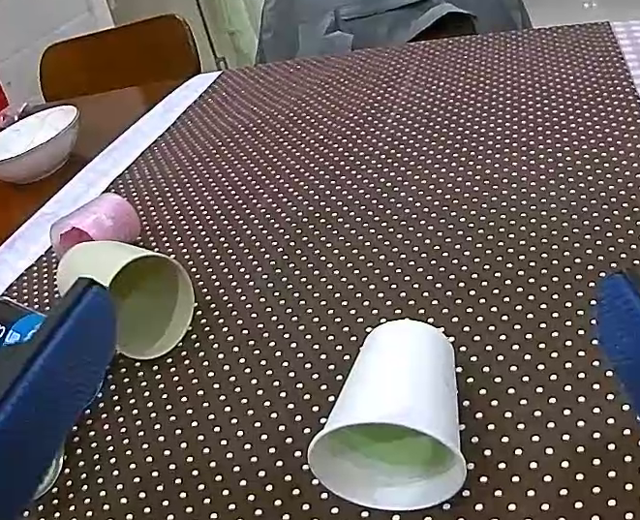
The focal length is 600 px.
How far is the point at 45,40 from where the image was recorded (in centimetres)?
143.0

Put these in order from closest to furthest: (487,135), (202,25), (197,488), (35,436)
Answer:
(35,436), (197,488), (487,135), (202,25)

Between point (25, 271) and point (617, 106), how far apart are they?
62.3 centimetres

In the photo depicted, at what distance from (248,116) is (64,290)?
391mm

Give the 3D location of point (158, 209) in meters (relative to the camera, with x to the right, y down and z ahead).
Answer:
(-0.170, -0.048, 0.616)

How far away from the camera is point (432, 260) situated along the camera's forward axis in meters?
0.439

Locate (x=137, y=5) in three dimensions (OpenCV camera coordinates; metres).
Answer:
(-0.821, -1.079, 2.373)

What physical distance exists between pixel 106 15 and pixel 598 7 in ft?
7.843

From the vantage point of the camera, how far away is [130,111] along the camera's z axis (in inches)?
35.51

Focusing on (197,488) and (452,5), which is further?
(452,5)

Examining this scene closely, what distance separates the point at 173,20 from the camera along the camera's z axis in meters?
1.083

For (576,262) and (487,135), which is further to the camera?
(487,135)

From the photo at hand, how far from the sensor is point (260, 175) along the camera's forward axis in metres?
0.618

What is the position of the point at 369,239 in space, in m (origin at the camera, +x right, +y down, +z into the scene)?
(0.039, -0.016, 0.481)

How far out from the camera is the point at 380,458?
0.311 metres

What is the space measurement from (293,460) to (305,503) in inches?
1.21

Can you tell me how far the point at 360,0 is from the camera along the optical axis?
1.029 meters

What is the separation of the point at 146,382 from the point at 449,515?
9.09 inches

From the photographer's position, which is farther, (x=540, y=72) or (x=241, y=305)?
(x=540, y=72)

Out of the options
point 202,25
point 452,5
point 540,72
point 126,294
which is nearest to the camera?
point 126,294

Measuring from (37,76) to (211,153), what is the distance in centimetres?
102.3

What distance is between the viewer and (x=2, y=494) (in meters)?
0.075

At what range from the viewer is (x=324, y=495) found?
31.0cm
